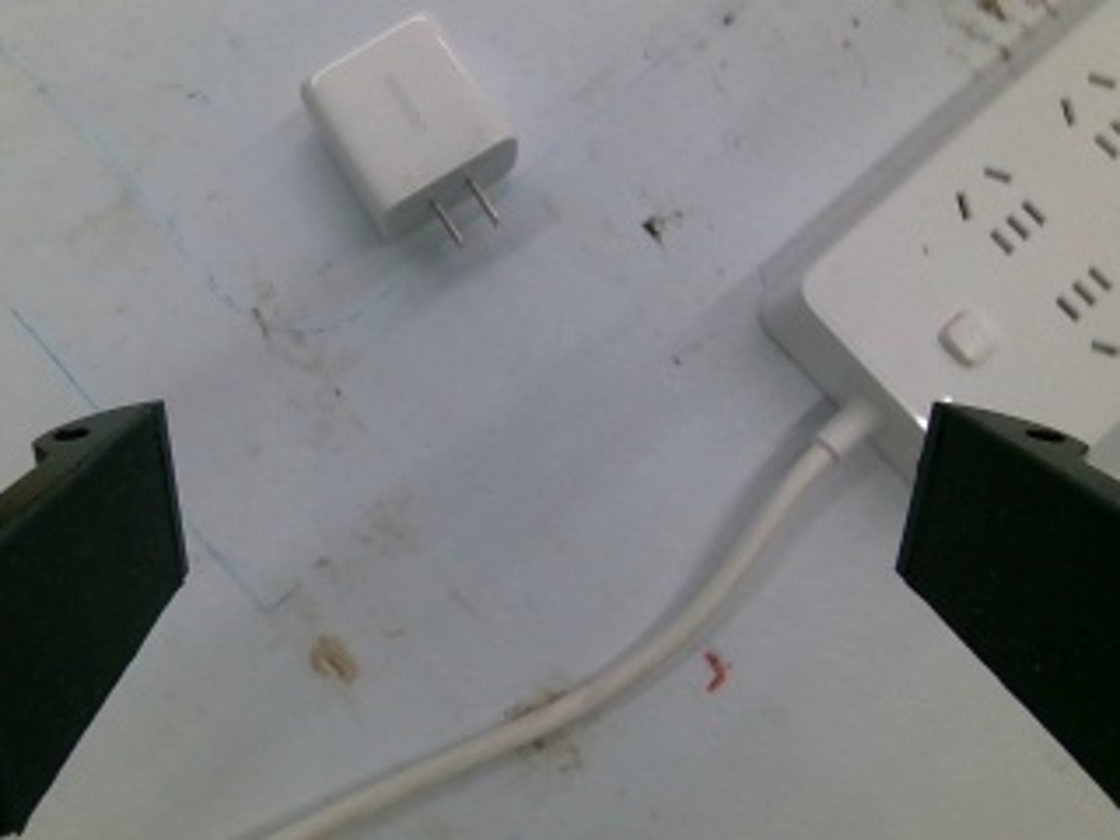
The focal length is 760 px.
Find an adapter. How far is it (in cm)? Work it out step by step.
Location: (418, 134)
Opposite edges: (365, 47), (457, 200)
Size in the image = sqrt((457 - 365)**2 + (200 - 47)**2) = 179 px
Actual size ~ 5.0 cm
Distance from the camera = focal length * actual size / size in the image = 760 * 5.0 / 179 = 21.2 cm
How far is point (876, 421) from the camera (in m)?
0.214
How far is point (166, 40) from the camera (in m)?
0.248
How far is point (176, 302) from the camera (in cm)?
23.8
